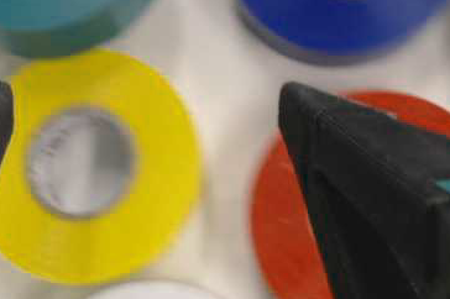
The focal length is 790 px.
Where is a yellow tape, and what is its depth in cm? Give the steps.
Position in the image: (62, 248)
Edge pixels: (75, 283), (120, 55)
Span in the image = √((120 - 75)² + (283 - 55)²) = 232 px
Real span ≈ 7.1 cm
Distance = focal length × real span / span in the image = 790 × 7.1 / 232 = 24.2 cm
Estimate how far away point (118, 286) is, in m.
0.23
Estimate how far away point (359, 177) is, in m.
0.12
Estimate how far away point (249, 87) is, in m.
0.26
